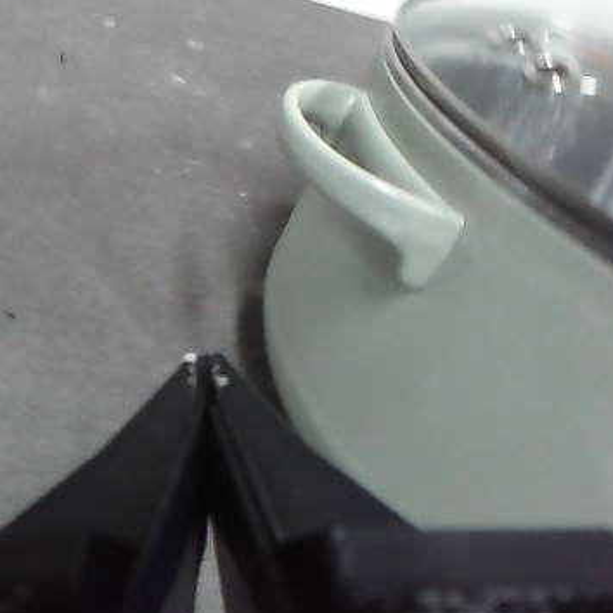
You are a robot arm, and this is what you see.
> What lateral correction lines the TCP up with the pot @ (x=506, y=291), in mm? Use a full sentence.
The side-to-side move that centers the gripper on the pot @ (x=506, y=291) is 75 mm right.
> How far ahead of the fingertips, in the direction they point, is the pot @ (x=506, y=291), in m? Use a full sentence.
Projected onto the approach axis, the distance from the fingertips to the pot @ (x=506, y=291) comes to 0.064 m.
